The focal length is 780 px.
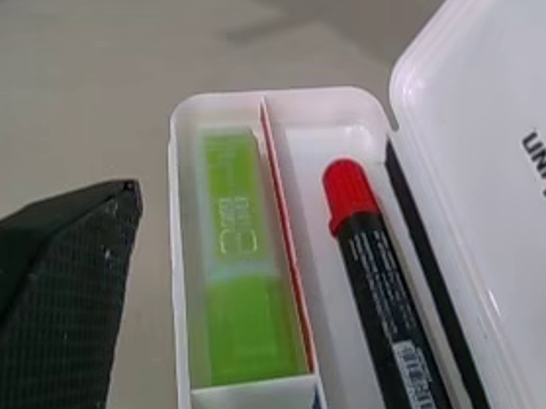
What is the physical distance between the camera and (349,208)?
0.902ft

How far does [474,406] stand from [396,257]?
55 millimetres

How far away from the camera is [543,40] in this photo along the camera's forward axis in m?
0.250

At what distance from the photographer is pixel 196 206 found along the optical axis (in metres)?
0.298

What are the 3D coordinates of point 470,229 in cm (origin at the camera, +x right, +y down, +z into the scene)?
(6.9, 0.9, 26.4)

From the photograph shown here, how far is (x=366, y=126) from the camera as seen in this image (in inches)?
12.93

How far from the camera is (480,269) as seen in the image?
25.5 cm

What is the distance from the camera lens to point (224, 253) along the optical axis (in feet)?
0.865

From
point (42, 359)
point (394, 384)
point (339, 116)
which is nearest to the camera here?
point (42, 359)

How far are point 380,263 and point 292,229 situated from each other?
4.9 centimetres

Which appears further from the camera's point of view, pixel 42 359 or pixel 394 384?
pixel 394 384

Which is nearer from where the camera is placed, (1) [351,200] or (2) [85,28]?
(1) [351,200]

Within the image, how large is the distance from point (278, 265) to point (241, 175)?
4.4 cm

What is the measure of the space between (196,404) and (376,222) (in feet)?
0.286

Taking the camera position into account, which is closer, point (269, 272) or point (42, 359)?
point (42, 359)

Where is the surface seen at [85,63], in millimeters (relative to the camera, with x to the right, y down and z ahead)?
(-90, -68, 377)

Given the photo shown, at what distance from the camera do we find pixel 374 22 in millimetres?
415

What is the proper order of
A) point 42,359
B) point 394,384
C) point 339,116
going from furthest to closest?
1. point 339,116
2. point 394,384
3. point 42,359

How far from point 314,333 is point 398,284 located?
0.033 m

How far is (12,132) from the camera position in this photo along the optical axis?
33.8 centimetres

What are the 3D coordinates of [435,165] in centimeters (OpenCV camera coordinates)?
(6.2, -1.5, 28.9)

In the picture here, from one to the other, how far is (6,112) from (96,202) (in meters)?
0.279

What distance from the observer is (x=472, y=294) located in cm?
25.2
